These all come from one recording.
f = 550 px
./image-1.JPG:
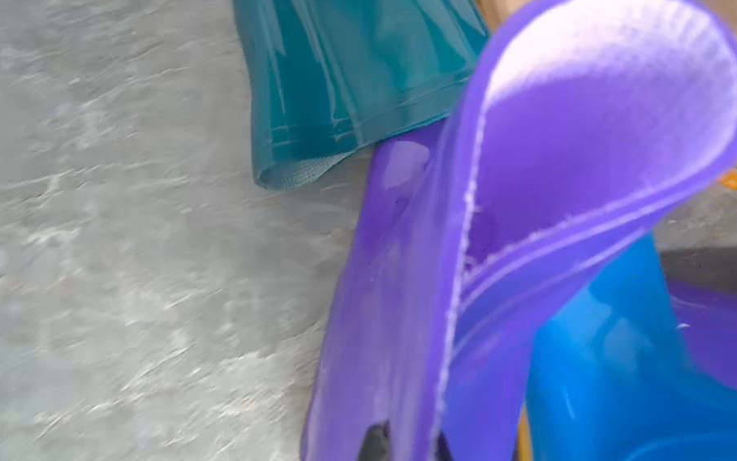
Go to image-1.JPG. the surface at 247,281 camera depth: 33.2 cm
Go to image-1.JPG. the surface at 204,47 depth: 34.5 cm
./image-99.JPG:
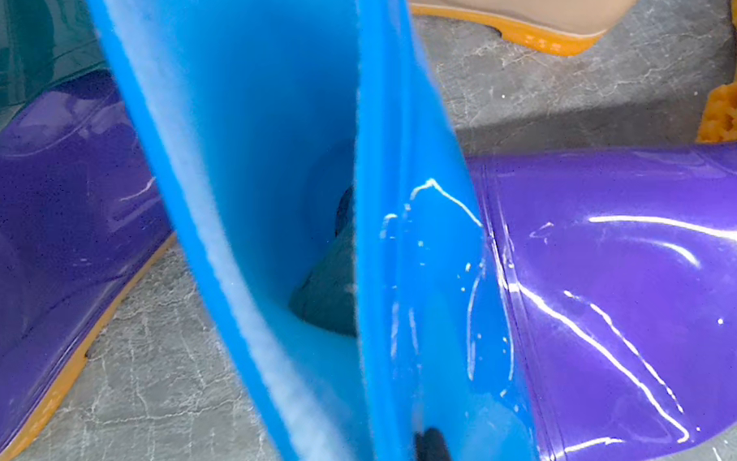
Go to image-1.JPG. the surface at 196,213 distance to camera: 33.4 cm
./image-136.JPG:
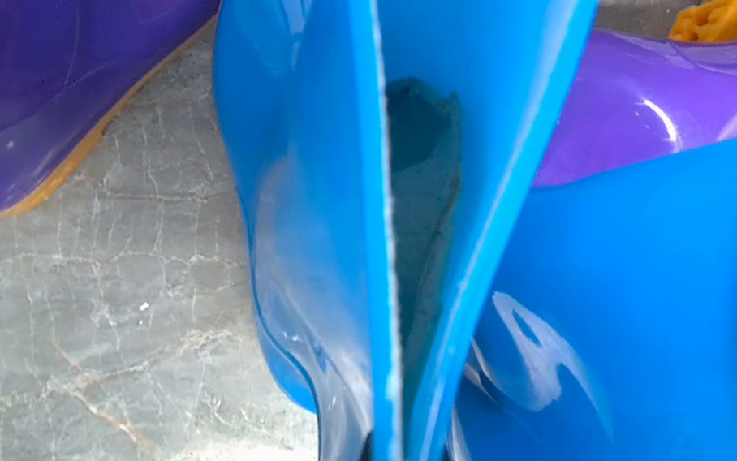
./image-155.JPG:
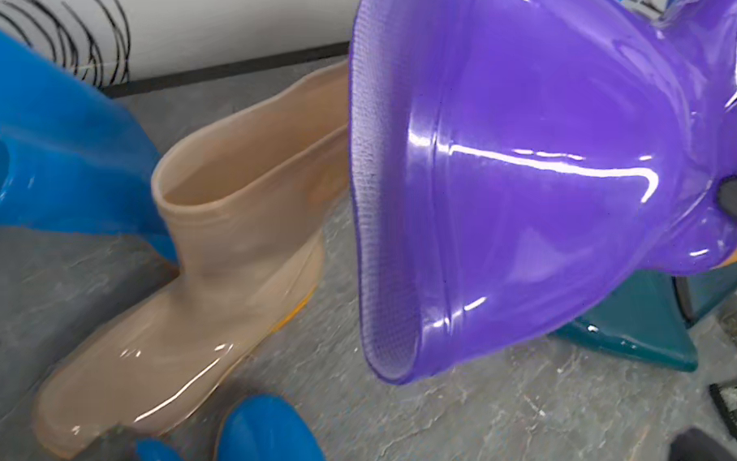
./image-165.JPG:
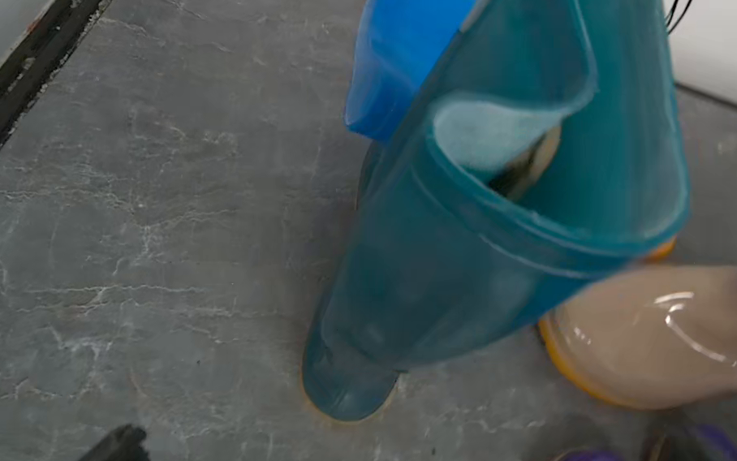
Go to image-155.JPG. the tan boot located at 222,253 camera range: 31.8 cm
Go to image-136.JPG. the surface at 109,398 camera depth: 31.4 cm
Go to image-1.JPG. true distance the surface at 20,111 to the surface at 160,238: 11.2 cm
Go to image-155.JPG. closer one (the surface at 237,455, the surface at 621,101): The surface at 621,101
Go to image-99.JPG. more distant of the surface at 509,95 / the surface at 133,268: The surface at 509,95
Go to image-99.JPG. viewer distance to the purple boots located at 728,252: 26.5 cm
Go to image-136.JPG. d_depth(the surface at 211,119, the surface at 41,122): 7.9 cm
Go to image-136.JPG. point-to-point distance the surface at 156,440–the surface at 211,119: 16.5 cm
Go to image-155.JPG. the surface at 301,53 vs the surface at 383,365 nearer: The surface at 383,365
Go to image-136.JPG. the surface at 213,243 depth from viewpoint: 32.4 cm
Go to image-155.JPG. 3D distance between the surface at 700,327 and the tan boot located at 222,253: 57.7 cm
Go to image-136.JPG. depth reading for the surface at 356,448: 6.8 cm
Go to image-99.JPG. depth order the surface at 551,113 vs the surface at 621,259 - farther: The surface at 551,113
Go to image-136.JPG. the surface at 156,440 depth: 32.0 cm
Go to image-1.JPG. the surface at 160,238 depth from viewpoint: 33.1 cm
